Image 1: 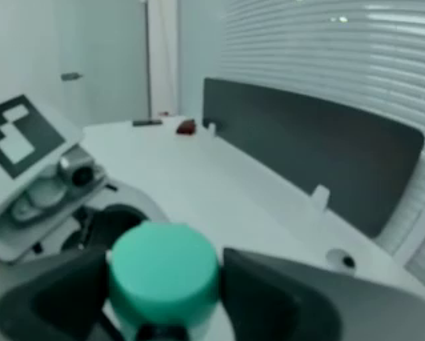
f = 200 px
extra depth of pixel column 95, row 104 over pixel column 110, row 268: 1725 millimeters
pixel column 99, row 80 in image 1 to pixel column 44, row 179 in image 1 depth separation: 1604 millimeters
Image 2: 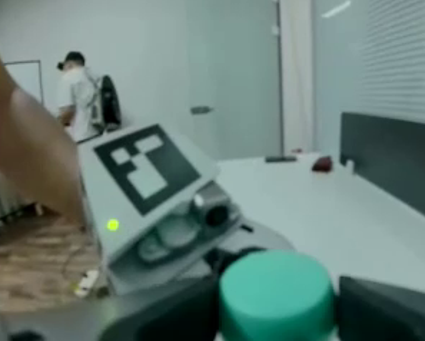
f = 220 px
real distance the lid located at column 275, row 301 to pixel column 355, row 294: 32 millimeters
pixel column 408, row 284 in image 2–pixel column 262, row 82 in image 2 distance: 2121 millimeters
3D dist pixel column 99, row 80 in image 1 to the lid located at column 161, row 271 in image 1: 2206 millimeters
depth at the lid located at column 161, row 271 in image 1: 80 millimeters
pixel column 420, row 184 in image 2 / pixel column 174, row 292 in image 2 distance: 634 millimeters
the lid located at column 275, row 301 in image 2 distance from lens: 75 millimeters
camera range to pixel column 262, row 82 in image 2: 2049 millimeters
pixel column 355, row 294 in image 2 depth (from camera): 61 millimeters
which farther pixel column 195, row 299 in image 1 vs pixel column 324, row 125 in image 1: Pixel column 324, row 125 in image 1
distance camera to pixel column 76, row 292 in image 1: 59 millimeters
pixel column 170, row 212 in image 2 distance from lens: 140 millimeters
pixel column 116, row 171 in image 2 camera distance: 131 millimeters
